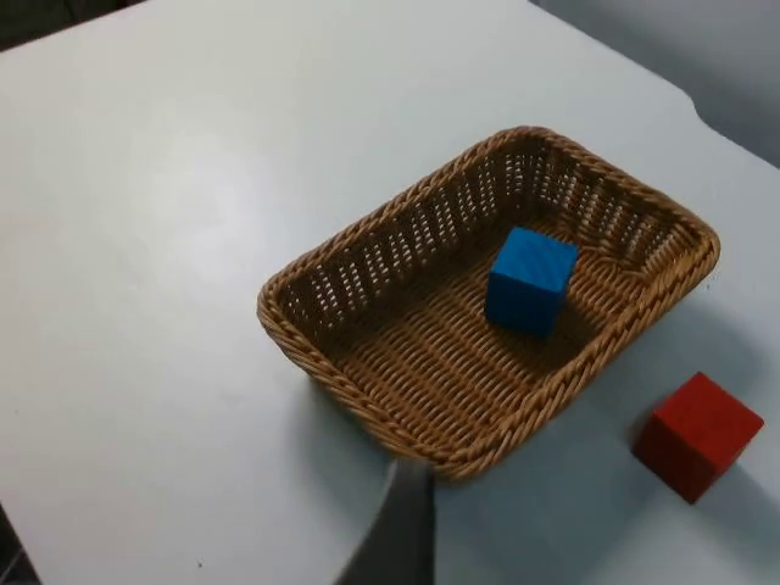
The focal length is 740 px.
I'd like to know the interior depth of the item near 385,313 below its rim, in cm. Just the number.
5.9
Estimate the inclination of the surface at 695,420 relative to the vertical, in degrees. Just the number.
89
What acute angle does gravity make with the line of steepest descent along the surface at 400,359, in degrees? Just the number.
90
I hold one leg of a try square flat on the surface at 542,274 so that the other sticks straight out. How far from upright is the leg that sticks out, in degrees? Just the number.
1
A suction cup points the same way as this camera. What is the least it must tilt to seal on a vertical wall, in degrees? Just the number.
49
